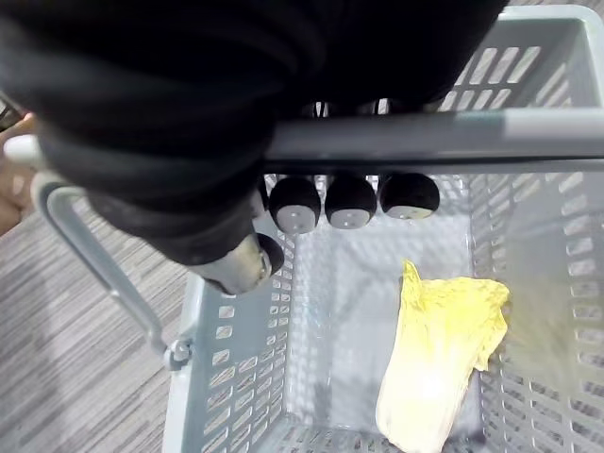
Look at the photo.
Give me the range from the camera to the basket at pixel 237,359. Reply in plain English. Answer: The basket at pixel 237,359 has a depth from the camera of 223 millimetres.
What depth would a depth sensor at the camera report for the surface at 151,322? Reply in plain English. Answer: Seen from the camera, the surface at 151,322 lies at a depth of 153 millimetres.
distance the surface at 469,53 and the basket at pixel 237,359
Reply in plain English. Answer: The distance of the surface at 469,53 from the basket at pixel 237,359 is about 226 millimetres.
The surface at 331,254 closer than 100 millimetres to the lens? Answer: No
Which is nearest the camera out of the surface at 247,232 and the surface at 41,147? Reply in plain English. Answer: Depth-wise, of the surface at 247,232 and the surface at 41,147, the nearer is the surface at 41,147.
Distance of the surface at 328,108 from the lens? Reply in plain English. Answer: Measured from the camera, the surface at 328,108 is 81 millimetres away.
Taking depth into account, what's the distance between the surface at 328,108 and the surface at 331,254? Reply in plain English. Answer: From the surface at 328,108 to the surface at 331,254 it is 267 millimetres.
